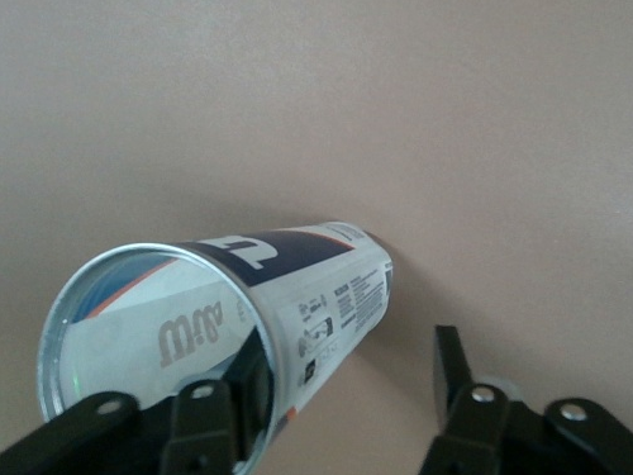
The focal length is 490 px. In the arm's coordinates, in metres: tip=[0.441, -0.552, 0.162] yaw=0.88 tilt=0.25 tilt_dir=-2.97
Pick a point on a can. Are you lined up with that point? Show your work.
Can: at (152, 317)
Where the gripper would land: (418, 293)
Gap right in the picture ≈ -0.080 m
Gap up in the picture ≈ 0.015 m, after correcting for the viewing angle (in raw pixels, the point is below the landing spot)
Picture right, in the arm's axes = (cos(yaw), sin(yaw)) = (cos(0.88), sin(0.88)) = (0.637, 0.771)
Picture up, in the arm's axes = (-sin(yaw), cos(yaw)) = (-0.771, 0.637)
Move = gap right × picture right + gap up × picture up = -0.080 × (0.637, 0.771) + 0.015 × (-0.771, 0.637) = (-0.063, -0.052) m
Goal = tip + move = (0.441, -0.552) + (-0.063, -0.052) = (0.378, -0.604) m
Distance to move = √((-0.063)² + (-0.052)²) = 0.082 m
Lined up (within 0.02 m)? 0.082 ≥ 0.02, so no
